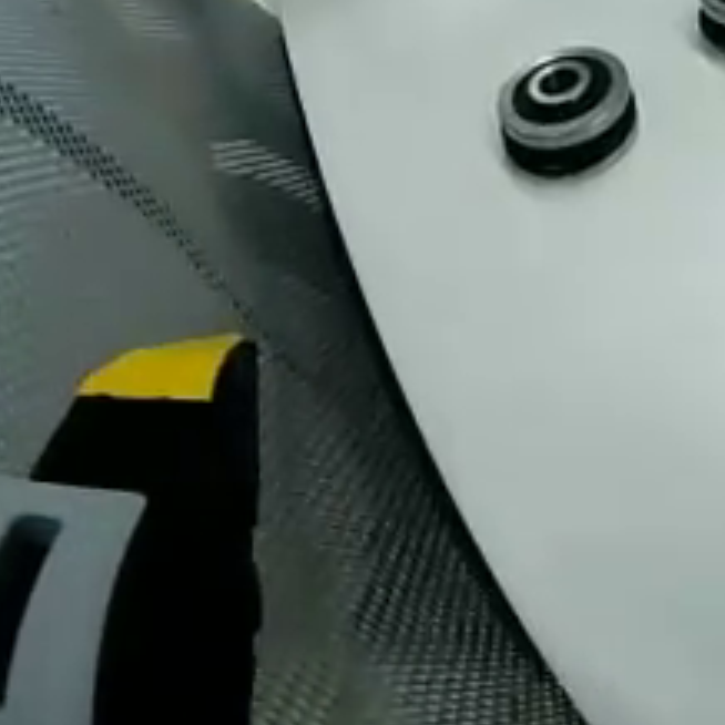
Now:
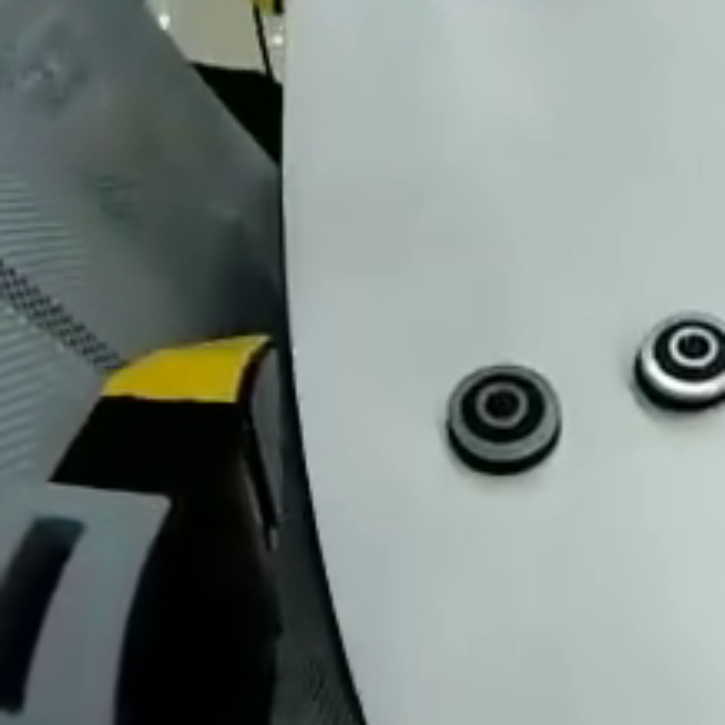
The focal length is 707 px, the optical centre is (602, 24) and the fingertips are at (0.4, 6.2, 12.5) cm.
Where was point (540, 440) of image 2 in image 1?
[608, 112]
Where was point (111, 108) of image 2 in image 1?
out of view
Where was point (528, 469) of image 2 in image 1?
[605, 150]
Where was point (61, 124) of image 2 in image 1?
out of view
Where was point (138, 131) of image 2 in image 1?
out of view
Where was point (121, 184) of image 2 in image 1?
[103, 24]
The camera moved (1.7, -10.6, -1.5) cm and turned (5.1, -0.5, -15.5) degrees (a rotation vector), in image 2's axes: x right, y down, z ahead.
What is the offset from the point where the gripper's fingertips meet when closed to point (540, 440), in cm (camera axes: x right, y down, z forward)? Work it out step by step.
Match in image 1: (608, 112)
Lens distortion: too large to triangulate
Estimated depth: about 22.3 cm
Right of the camera: about -2.2 cm
Down from the camera: about 15.0 cm
Offset = (right, down, depth) - fingertips = (-2.2, 15.0, 22.3) - (0.4, 6.2, 12.5) = (-2.6, 8.8, 9.8) cm
Between the fingers? no
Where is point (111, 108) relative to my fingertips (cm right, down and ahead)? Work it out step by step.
Match in image 1: out of view, so can't triangulate
Estimated depth: about 26.2 cm
Right of the camera: about -22.2 cm
Down from the camera: about 3.8 cm
Offset = (right, down, depth) - fingertips = (-22.2, 3.8, 26.2) - (0.4, 6.2, 12.5) = (-22.6, -2.4, 13.7) cm
Between the fingers? no
